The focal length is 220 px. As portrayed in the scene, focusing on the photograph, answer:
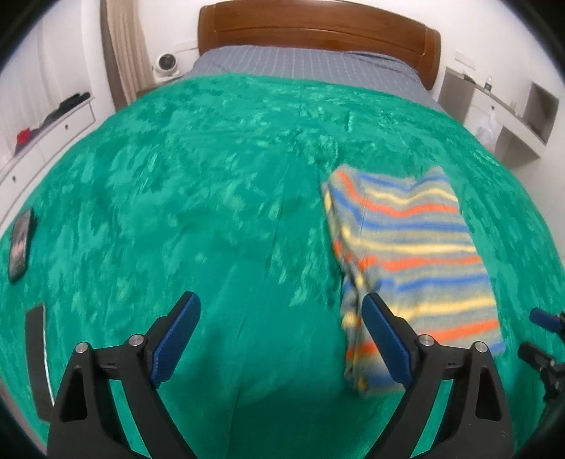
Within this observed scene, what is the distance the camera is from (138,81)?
1249mm

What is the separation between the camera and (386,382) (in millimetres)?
98

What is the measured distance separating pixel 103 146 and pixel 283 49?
1.206 meters

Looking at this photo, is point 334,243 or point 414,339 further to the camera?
point 334,243

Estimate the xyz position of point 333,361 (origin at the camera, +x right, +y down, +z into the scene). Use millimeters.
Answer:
(37, 89, 129)

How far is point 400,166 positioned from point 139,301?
0.376 metres

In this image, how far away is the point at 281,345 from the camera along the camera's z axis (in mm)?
136

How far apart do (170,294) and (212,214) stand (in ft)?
0.303

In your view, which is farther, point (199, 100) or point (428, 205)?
point (199, 100)

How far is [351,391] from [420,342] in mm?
83

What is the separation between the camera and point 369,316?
0.101 meters

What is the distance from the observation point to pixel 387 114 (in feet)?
1.536

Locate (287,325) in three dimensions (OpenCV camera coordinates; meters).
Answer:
(0.005, 0.066, 0.146)

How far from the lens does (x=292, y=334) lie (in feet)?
0.463

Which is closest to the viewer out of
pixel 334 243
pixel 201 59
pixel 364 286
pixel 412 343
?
pixel 412 343

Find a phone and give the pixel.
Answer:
(21, 243)

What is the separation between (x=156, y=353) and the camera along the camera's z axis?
6.0 centimetres

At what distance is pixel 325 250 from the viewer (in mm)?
190
